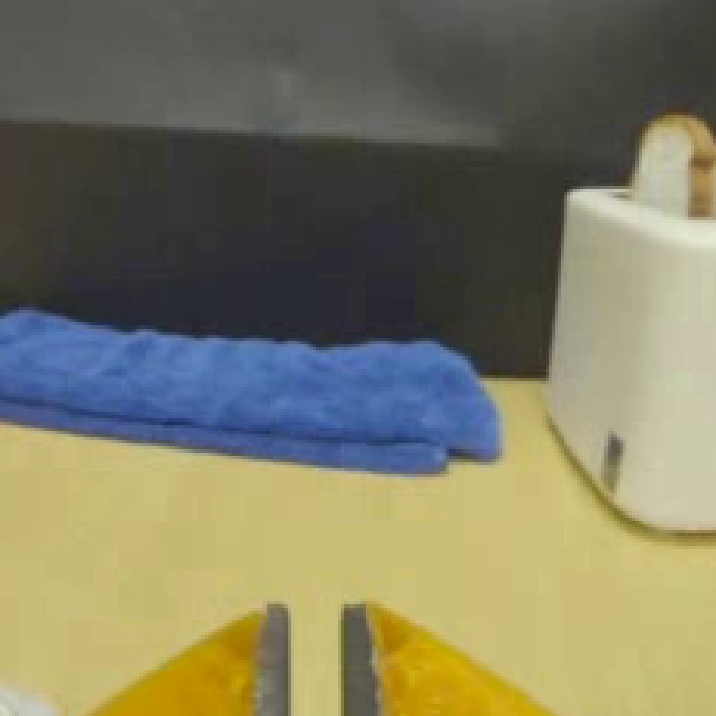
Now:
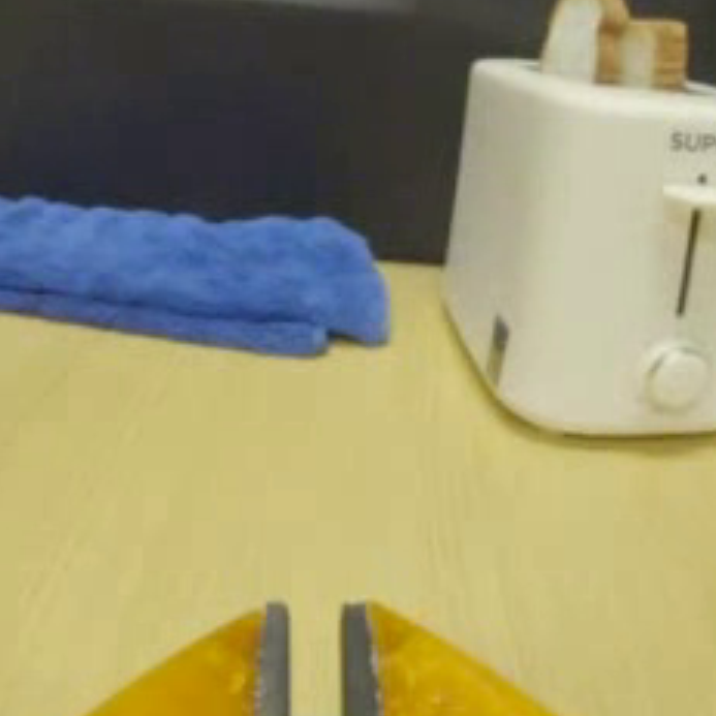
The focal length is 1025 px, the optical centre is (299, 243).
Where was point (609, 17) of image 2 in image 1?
[698, 150]
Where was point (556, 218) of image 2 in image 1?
[661, 344]
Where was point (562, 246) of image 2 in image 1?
[668, 368]
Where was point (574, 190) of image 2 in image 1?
[678, 318]
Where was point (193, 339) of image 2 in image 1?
[323, 462]
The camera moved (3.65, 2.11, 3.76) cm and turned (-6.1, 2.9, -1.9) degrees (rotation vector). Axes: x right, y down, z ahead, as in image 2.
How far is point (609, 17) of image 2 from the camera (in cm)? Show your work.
Match in image 1: (698, 150)
Lens distortion: too large to triangulate
Depth ~ 49.5 cm
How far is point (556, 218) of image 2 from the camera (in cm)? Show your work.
Match in image 1: (661, 344)
Lens distortion: too large to triangulate
Depth ~ 42.7 cm
